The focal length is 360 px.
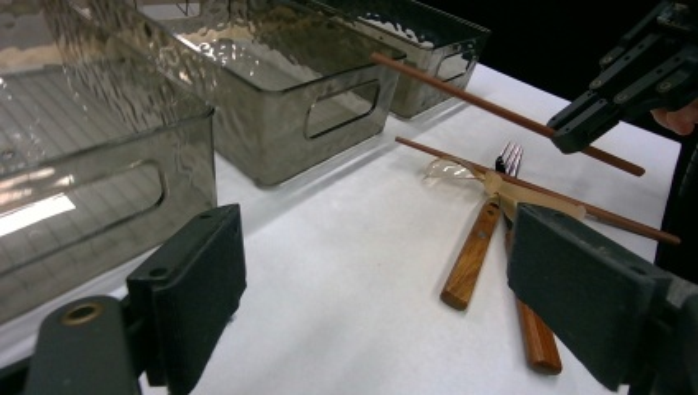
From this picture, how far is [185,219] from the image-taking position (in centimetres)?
20.9

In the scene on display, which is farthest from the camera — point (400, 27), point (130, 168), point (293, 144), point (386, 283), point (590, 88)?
point (400, 27)

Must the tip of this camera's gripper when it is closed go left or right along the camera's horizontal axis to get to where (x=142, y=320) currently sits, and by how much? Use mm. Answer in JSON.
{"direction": "left", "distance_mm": 47}

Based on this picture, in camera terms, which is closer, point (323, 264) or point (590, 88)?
point (323, 264)

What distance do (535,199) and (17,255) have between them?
32.0cm

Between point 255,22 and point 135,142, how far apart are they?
0.314 metres

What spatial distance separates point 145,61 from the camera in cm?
21.5

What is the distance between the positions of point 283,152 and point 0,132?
0.201 m

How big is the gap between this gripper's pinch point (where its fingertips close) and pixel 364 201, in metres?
0.155

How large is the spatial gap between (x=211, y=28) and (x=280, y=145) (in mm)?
284

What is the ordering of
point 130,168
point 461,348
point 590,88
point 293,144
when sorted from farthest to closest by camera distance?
point 590,88 → point 293,144 → point 461,348 → point 130,168

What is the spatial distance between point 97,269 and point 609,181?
0.432 meters

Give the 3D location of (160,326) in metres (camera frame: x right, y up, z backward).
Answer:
(-0.034, -0.023, -0.064)

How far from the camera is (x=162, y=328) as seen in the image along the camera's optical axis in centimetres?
6.4

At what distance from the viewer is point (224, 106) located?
0.241 meters

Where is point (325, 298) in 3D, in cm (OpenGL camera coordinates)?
(-1.3, -5.6, -20.0)

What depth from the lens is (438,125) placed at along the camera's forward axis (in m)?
0.382

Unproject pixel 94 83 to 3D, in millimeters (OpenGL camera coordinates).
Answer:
(-208, 94, -290)

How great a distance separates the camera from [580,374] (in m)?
0.191

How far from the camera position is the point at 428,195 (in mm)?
289

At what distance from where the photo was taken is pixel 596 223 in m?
0.301

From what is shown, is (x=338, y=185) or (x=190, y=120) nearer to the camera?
(x=190, y=120)

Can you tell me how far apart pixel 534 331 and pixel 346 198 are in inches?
5.75

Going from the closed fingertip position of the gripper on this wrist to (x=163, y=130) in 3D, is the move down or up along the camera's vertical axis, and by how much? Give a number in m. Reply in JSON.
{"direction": "up", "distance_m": 0.039}

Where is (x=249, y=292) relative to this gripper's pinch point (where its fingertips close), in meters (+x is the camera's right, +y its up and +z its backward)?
(-0.064, -0.044, -0.081)

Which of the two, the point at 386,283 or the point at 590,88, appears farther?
the point at 590,88

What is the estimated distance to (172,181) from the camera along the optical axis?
0.609 feet
